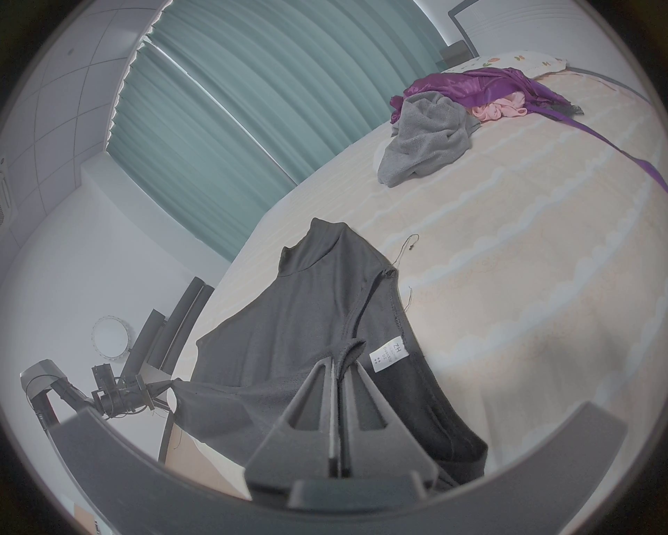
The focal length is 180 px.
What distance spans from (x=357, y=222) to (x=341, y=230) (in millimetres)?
33

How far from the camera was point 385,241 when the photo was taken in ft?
0.758

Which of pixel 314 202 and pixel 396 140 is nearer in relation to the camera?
pixel 396 140

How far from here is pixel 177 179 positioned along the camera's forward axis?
1.539 metres

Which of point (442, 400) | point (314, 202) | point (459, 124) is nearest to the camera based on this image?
point (442, 400)

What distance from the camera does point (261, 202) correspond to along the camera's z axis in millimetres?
1743

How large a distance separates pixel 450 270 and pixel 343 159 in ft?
2.814

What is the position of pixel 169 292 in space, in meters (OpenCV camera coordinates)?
(-1.978, 0.304, 1.694)

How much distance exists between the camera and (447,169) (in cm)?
23.5

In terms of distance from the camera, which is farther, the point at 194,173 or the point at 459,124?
the point at 194,173

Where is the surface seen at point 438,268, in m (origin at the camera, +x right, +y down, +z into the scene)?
(0.100, 0.001, 0.158)

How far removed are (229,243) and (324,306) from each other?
246.4 centimetres

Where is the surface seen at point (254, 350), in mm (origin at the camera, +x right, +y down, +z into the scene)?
(-130, 136, 267)

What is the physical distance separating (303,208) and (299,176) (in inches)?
42.11

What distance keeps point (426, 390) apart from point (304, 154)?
5.437ft

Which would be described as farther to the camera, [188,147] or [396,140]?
[188,147]

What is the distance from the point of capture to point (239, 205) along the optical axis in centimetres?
179.1

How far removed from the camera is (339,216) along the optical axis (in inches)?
14.80

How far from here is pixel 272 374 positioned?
20.6 centimetres

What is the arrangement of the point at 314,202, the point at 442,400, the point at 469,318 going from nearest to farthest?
the point at 442,400 → the point at 469,318 → the point at 314,202

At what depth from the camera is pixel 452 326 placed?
0.394ft

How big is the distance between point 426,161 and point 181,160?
232.8cm

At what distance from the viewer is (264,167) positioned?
1468mm
